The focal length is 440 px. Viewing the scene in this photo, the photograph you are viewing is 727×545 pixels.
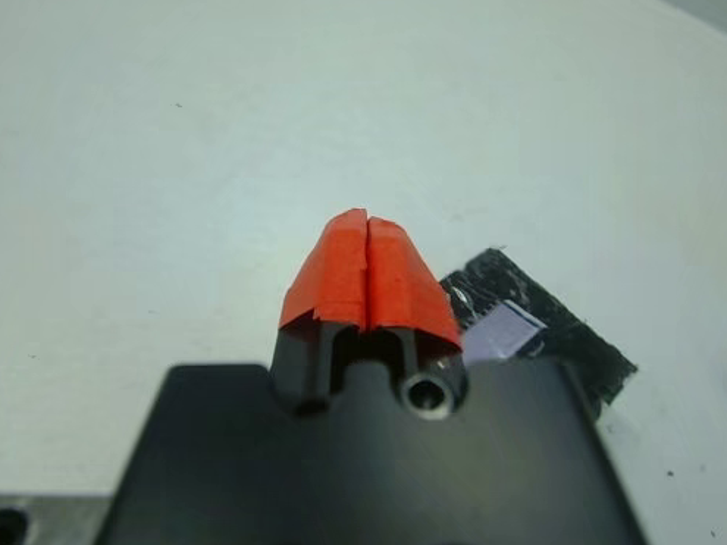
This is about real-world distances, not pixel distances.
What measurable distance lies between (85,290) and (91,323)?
14 millimetres

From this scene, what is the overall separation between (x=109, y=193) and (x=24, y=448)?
10.2 centimetres

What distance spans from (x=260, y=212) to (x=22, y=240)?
0.276ft

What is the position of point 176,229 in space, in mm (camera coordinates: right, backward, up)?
(-73, -174, 17)

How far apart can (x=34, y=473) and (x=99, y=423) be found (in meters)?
0.02

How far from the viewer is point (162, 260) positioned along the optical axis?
0.531ft

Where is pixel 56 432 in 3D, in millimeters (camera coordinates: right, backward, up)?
(-81, -117, -42)

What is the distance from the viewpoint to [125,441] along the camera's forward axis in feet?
0.39

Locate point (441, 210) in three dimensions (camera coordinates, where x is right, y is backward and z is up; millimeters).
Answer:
(40, -224, 31)

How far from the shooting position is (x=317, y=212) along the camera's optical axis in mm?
201

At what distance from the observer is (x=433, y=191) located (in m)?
0.23

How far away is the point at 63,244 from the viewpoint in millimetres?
156

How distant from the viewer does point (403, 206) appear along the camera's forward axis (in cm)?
21.8

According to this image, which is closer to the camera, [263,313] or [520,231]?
[263,313]

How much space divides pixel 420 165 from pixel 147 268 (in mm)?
154

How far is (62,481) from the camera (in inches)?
4.32

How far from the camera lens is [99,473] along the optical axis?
4.44 inches

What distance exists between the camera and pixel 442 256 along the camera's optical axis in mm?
200

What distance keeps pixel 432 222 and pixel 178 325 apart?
0.12 meters
